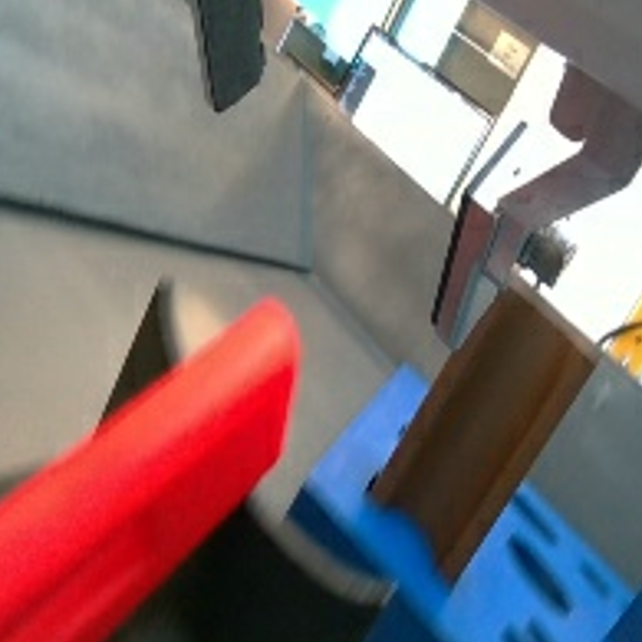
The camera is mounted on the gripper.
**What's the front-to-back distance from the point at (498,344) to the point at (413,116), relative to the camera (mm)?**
2059 mm

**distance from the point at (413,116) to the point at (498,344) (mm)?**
2200 mm

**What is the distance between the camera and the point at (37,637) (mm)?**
126 mm

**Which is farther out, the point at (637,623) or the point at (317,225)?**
the point at (317,225)

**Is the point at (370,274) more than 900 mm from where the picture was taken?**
no

